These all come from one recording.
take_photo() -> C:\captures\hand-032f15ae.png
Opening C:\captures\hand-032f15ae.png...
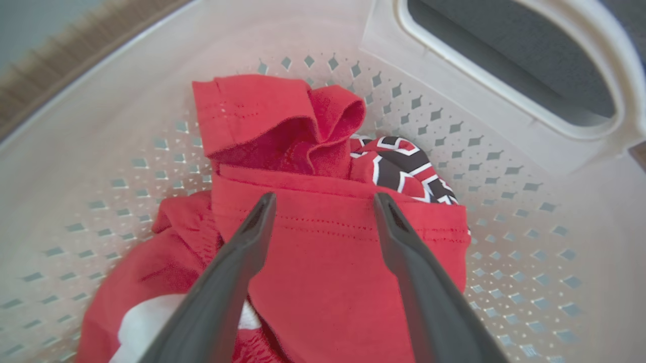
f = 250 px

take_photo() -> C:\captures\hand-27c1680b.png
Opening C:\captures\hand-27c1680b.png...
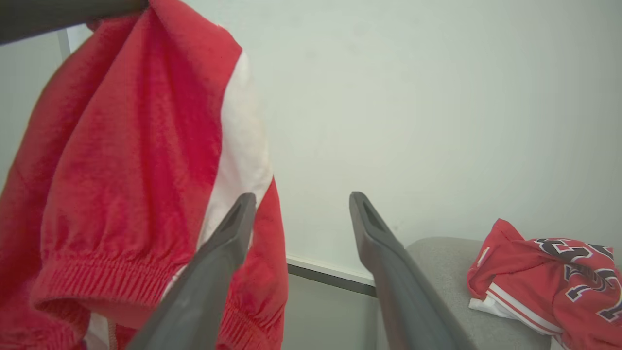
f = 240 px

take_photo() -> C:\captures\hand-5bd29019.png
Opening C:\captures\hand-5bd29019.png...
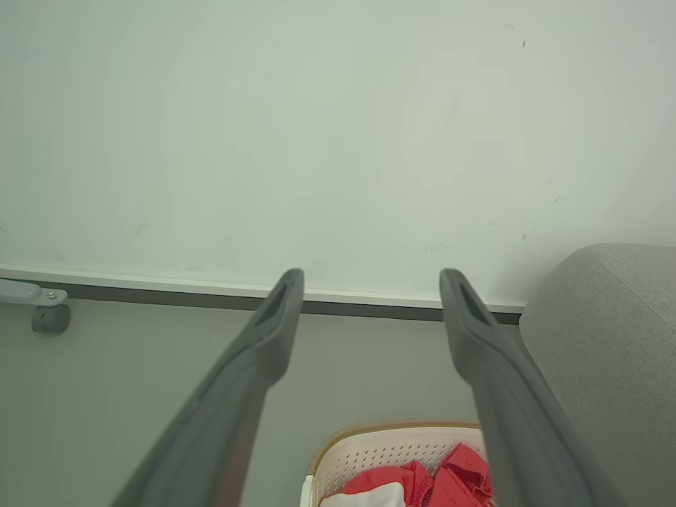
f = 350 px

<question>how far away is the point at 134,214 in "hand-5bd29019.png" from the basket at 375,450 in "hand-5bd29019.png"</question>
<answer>about 560 mm</answer>
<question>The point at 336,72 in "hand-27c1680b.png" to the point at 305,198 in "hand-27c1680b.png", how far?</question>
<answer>about 334 mm</answer>
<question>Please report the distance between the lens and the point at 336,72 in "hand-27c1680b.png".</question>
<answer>about 548 mm</answer>
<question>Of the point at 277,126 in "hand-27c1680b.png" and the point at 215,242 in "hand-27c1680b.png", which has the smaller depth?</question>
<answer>the point at 215,242 in "hand-27c1680b.png"</answer>
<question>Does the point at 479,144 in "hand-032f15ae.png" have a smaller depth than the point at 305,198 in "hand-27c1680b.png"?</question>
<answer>yes</answer>
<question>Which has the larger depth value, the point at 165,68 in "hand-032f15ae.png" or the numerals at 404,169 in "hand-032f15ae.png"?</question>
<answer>the numerals at 404,169 in "hand-032f15ae.png"</answer>
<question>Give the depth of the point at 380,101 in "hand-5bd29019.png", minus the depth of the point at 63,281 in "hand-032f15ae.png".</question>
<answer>438 mm</answer>
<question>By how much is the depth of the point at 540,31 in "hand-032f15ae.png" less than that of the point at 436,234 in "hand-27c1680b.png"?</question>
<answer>429 mm</answer>
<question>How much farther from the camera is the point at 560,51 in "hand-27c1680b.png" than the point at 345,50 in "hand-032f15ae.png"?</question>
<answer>294 mm</answer>
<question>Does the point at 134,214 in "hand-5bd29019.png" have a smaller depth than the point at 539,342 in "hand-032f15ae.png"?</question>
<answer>no</answer>
